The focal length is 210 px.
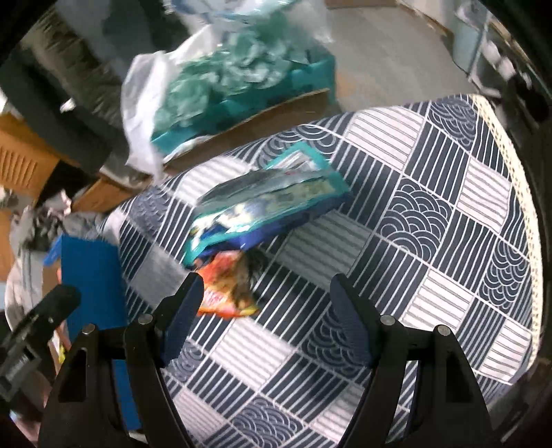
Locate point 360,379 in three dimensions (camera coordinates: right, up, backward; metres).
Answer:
(0.095, -0.160, -0.159)

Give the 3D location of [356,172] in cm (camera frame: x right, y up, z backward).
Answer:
(9.1, 5.1, -19.9)

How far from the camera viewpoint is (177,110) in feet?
0.746

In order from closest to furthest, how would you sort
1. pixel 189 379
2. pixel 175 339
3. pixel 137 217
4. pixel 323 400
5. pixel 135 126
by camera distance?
pixel 175 339, pixel 323 400, pixel 189 379, pixel 137 217, pixel 135 126

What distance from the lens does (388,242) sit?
184 millimetres

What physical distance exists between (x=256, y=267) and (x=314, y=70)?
11.76 inches

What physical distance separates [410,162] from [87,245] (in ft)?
1.408

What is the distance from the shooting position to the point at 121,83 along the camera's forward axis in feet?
0.875

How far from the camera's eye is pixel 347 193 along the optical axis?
0.489 ft

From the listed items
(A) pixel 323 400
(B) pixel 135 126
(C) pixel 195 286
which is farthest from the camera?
(B) pixel 135 126

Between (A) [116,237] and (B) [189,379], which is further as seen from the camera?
(A) [116,237]

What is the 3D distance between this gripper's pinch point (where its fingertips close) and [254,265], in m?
0.093

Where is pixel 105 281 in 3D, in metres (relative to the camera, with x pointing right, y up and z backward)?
(-0.242, -0.087, -0.242)

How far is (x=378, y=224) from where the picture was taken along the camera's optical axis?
19.0cm

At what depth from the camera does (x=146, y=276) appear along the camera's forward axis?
247 mm

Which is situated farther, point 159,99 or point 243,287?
point 159,99

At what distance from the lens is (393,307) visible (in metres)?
0.170

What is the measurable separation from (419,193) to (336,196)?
0.111m

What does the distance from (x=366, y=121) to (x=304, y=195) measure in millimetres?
118

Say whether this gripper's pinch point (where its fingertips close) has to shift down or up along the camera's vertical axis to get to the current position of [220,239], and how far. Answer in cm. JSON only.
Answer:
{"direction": "up", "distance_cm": 2.3}

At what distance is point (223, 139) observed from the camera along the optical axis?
1.158 feet

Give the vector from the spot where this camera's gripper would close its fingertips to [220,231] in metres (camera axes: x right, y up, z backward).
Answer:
(-0.039, 0.029, -0.041)

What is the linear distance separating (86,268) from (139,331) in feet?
0.851

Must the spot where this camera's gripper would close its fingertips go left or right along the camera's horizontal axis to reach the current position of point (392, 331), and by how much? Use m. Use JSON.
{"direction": "right", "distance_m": 0.047}

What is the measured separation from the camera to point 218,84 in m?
0.256

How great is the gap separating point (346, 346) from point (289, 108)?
14.09 inches

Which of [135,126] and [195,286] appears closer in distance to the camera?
[195,286]
